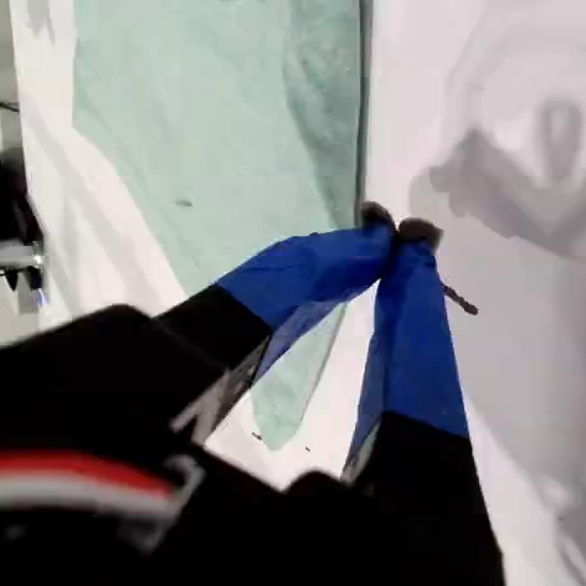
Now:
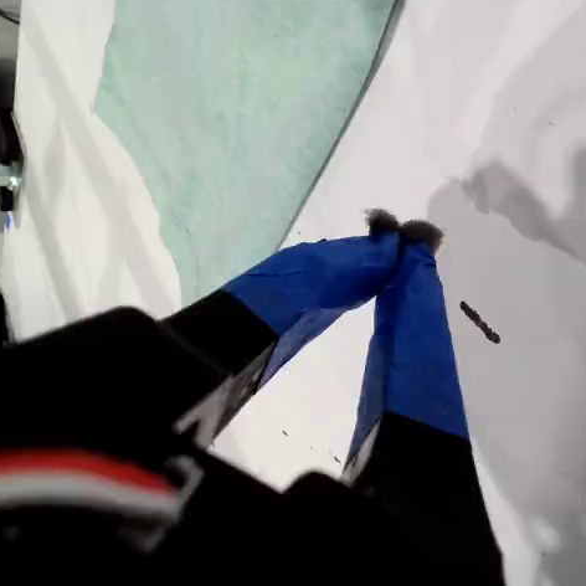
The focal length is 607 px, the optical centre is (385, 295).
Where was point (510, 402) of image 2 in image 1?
[496, 367]
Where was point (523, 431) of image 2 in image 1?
[514, 393]
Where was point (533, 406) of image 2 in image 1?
[517, 366]
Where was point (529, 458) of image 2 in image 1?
[525, 420]
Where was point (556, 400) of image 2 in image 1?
[537, 354]
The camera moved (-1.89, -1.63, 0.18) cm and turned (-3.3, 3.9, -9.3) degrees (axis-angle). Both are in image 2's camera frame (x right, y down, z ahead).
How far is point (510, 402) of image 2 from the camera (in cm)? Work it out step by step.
In image 1: (496, 367)
Lens distortion: small
With the camera's turn undone = (496, 367) rotated by (3.3, -3.9, 9.3) degrees = (443, 345)
Shift in x = 443 - 510 = -67 px
Pixels from centre = 443 - 385 = 58 px
Depth = (focal length * move right - pixels from centre * move ahead) / shift = (607 * (-1.89) - 58 * 0.18) / (-67) = (-1147.23 - 10.44) / (-67) = -1157.67 / (-67) = 17.3 cm
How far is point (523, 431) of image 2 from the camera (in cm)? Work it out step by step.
In image 1: (514, 393)
Lens distortion: small
With the camera's turn undone = (514, 393) rotated by (3.3, -3.9, 9.3) degrees = (456, 372)
Shift in x = 456 - 523 = -67 px
Pixels from centre = 456 - 385 = 71 px
Depth = (focal length * move right - pixels from centre * move ahead) / shift = (607 * (-1.89) - 71 * 0.18) / (-67) = (-1147.23 - 12.78) / (-67) = -1160.01 / (-67) = 17.3 cm
